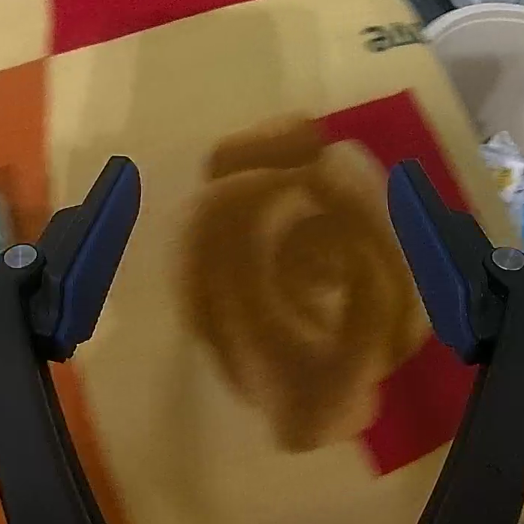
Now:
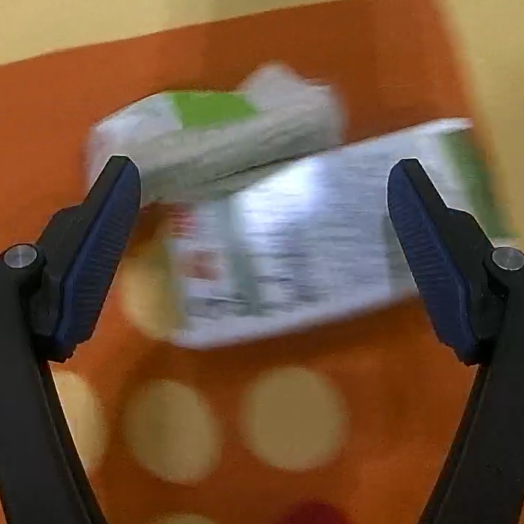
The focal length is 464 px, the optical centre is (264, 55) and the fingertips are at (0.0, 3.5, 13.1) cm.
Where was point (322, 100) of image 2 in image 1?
out of view
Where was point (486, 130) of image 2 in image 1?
[52, 187]
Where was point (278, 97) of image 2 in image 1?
out of view
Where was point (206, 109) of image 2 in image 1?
out of view
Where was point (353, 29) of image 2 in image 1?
out of view
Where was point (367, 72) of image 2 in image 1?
out of view
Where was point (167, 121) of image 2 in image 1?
out of view
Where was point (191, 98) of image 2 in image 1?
out of view
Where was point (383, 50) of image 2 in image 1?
out of view
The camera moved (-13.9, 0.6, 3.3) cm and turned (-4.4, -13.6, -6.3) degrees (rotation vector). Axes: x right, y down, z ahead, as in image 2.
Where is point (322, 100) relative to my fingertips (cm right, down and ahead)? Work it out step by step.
In image 1: out of view, so can't triangulate
Estimated depth ≈ 14.1 cm
Right of the camera = (x − centre x) × depth / focal length = (322 − 264) × 14.1 / 464 = 1.8 cm
Down from the camera = (y − centre y) × depth / focal length = (100 − 55) × 14.1 / 464 = 1.4 cm
Offset = (right, down, depth) − fingertips = (1.8, 1.4, 14.1) − (0.0, 3.5, 13.1) = (1.8, -2.1, 1.0) cm
If I closed now, would that point be between the fingertips? no
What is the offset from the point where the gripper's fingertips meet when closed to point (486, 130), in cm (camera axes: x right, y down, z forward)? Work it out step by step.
In image 1: (52, 187)
Lens distortion: too large to triangulate
Estimated depth ≈ 16.7 cm
Right of the camera ≈ 8.8 cm
Down from the camera ≈ 3.0 cm
Offset = (right, down, depth) − fingertips = (8.8, 3.0, 16.7) − (0.0, 3.5, 13.1) = (8.8, -0.5, 3.6) cm
If I closed now, would that point be between the fingertips? no
